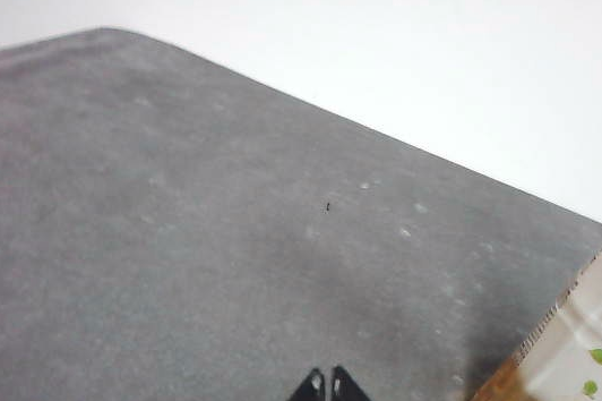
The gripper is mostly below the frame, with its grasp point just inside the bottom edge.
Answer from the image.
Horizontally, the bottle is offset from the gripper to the right.
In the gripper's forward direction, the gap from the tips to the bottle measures nine centimetres.
